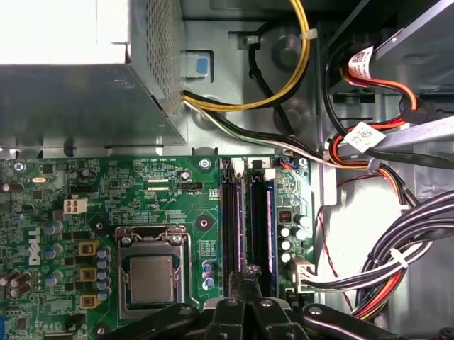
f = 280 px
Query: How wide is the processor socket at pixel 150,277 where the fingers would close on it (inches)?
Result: Probably around 1.2 inches.
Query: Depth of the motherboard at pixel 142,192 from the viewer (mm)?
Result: 205 millimetres.
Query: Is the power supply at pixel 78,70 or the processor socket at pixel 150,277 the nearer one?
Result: It's the power supply.
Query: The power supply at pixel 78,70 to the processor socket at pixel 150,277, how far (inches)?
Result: Approximately 6.4 inches.
